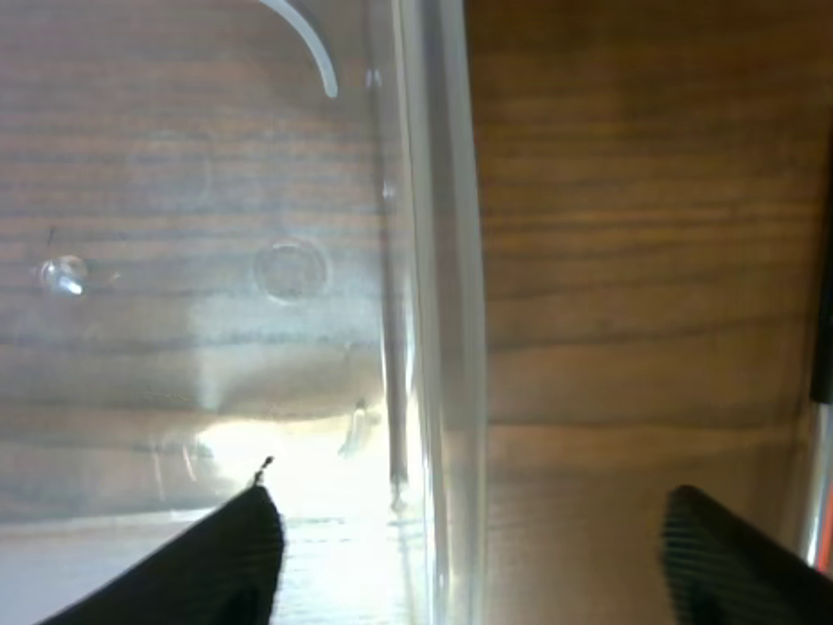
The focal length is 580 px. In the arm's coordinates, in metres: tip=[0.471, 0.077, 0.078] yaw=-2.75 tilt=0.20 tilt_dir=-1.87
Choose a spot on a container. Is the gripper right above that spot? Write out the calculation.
Container: pixel (192, 250)
Where the gripper would land: (433, 358)
Gap right in the image ≈ -0.066 m
Gap up in the image ≈ 0.035 m
Image right, in the arm's axes = (cos(yaw), sin(yaw)) = (cos(-2.75), sin(-2.75)) = (-0.924, -0.382)
Image up, in the arm's axes = (-sin(yaw), cos(yaw)) = (0.382, -0.924)
Move = gap right * image right + gap up * image up = -0.066 * (-0.924, -0.382) + 0.035 * (0.382, -0.924) = (0.074, -0.007) m
Goal = tip + move = (0.471, 0.077) + (0.074, -0.007) = (0.545, 0.070) m
Length of the move = sqrt(0.074^2 + (-0.007)^2) = 0.074 m
Lined up (within 0.02 m)? 0.074 >= 0.02, so no
